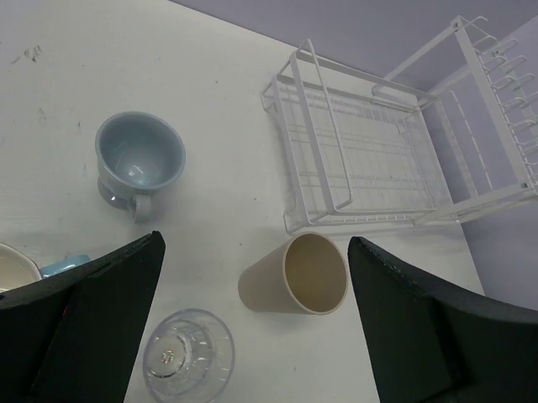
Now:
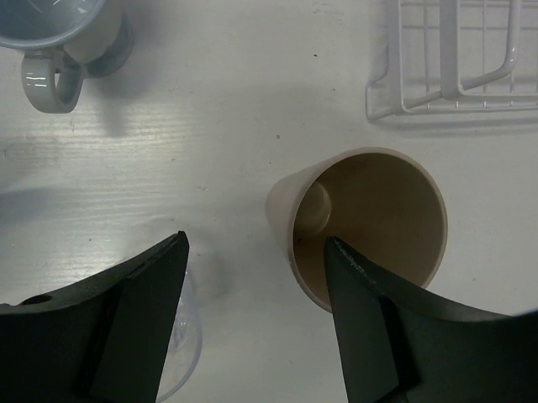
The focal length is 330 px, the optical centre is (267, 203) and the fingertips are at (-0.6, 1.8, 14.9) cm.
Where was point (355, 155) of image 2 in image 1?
[301, 235]
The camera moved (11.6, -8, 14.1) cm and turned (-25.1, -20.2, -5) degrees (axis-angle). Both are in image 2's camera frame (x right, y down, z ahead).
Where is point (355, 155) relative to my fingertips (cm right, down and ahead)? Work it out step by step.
Match in image 1: (301, 235)
Lens distortion: small
With the camera's turn undone = (301, 235) rotated by (25.1, 20.2, 5) degrees = (440, 89)
Disparity in x = 440 - 355 = 85 px
Pixels from centre = 440 - 267 = 173 px
Depth = (focal length × move right - pixels from centre × move ahead) / disparity = (330 × 11.6 - 173 × 14.1) / 85 = (3828 - 2439.3) / 85 = 1388.7 / 85 = 16.3 cm
Right of the camera = (x - centre x) × depth / focal length = (355 - 267) × 16.3 / 330 = 4.3 cm
Down from the camera = (y - centre y) × depth / focal length = (155 - 203) × 16.3 / 330 = -2.4 cm
Offset = (right, down, depth) - fingertips = (4.3, -2.4, 16.3) - (-0.6, 1.8, 14.9) = (4.9, -4.2, 1.4) cm
If I closed now, would that point be between the fingertips? no
